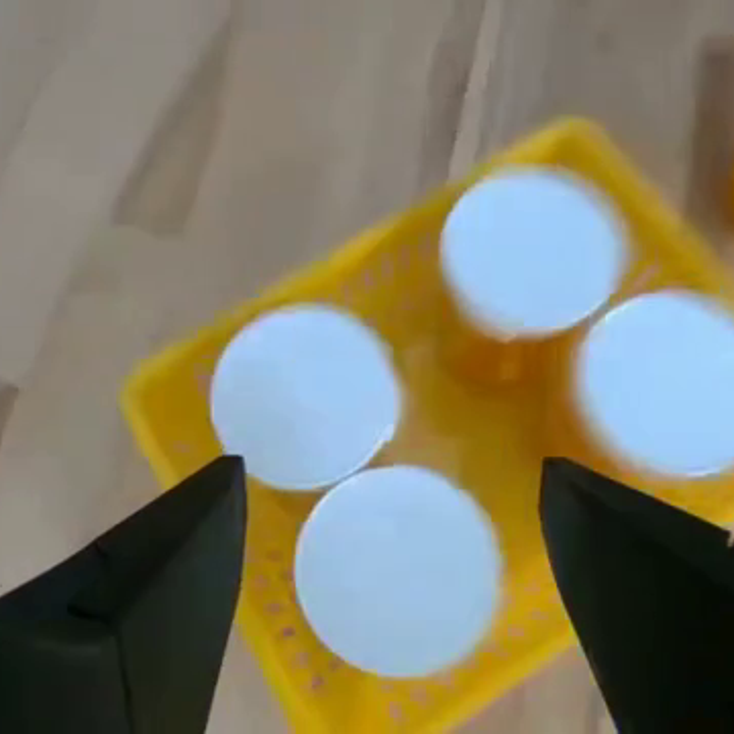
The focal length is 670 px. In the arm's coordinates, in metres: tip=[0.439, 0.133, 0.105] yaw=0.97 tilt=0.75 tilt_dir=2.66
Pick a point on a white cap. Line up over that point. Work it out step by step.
White cap: at (398, 549)
Where the gripper would land: (408, 519)
Gap right in the picture ≈ -0.003 m
Gap up in the picture ≈ -0.007 m
Picture right, in the arm's axes = (cos(yaw), sin(yaw)) = (cos(0.97), sin(0.97)) = (0.565, 0.825)
Picture up, in the arm's axes = (-sin(yaw), cos(yaw)) = (-0.825, 0.565)
Move = gap right × picture right + gap up × picture up = -0.003 × (0.565, 0.825) + (-0.007) × (-0.825, 0.565) = (0.004, -0.006) m
New position = tip + move = (0.439, 0.133) + (0.004, -0.006) = (0.443, 0.127) m
Length of the move = √(0.004² + (-0.006)²) = 0.007 m
Already lined up (within 0.02 m)? 0.007 < 0.02, so yes
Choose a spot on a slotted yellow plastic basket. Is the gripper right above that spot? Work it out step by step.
Slotted yellow plastic basket: at (480, 435)
Where the gripper would land: (408, 519)
Gap right in the picture ≈ 0.023 m
Gap up in the picture ≈ 0.037 m
Picture right, in the arm's axes = (cos(yaw), sin(yaw)) = (cos(0.97), sin(0.97)) = (0.565, 0.825)
Picture up, in the arm's axes = (-sin(yaw), cos(yaw)) = (-0.825, 0.565)
Move = gap right × picture right + gap up × picture up = 0.023 × (0.565, 0.825) + 0.037 × (-0.825, 0.565) = (-0.018, 0.040) m
New position = tip + move = (0.439, 0.133) + (-0.018, 0.040) = (0.421, 0.173) m
Length of the move = √((-0.018)² + 0.040²) = 0.044 m
Lined up (within 0.02 m)? 0.044 ≥ 0.02, so no
